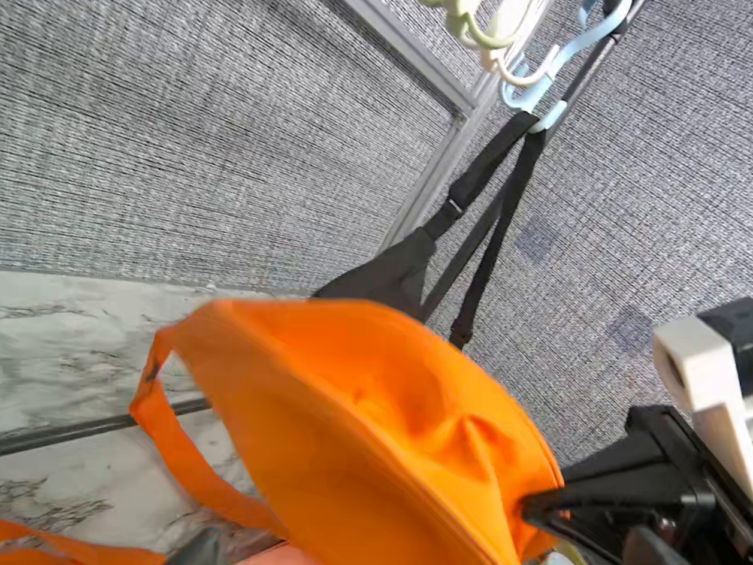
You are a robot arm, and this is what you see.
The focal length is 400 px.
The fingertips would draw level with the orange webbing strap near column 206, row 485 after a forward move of 0.222 m.
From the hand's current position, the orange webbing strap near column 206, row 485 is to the left.
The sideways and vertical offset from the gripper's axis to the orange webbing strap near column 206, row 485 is 0.207 m left and 0.228 m down.
